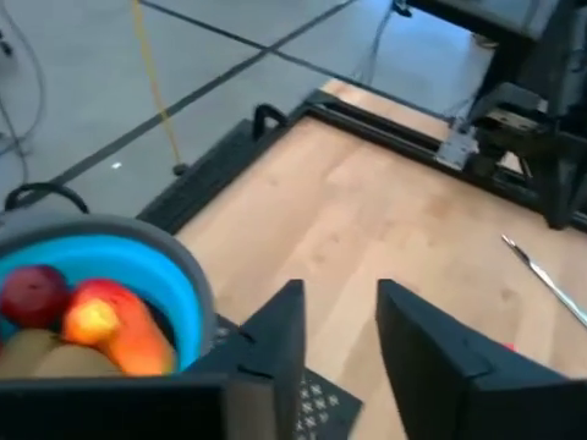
- From the camera's point of view, is the surface at (380, 260) more than 30 centimeters away?
= Yes.
- What distance is the surface at (187, 158) from the camera at? Give it in centimetres. Number only.
= 202.6
- How far from the camera would you say the fruit near (42, 320) is? Give it in centimetres. Number only.
= 28.4
- How far from the camera would you say the surface at (232, 53) is? Give it in centimetres. Number only.
= 282.4
- need distance the fruit near (42, 320) to the surface at (187, 158)
Give it in centimetres. Number only.
= 182.0
